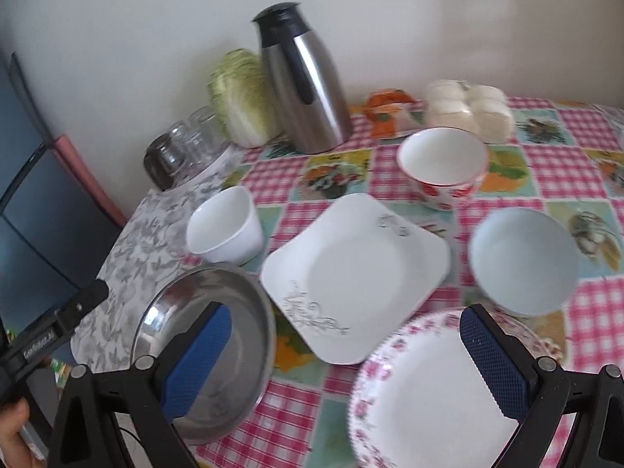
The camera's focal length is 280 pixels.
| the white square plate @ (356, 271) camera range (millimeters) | 305 |
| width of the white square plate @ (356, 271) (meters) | 0.170 |
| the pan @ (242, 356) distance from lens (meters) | 0.274 |
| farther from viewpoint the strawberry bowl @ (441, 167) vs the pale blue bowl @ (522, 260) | strawberry bowl |
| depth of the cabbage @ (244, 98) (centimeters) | 45.5 |
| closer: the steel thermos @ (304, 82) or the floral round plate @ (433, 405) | floral round plate |
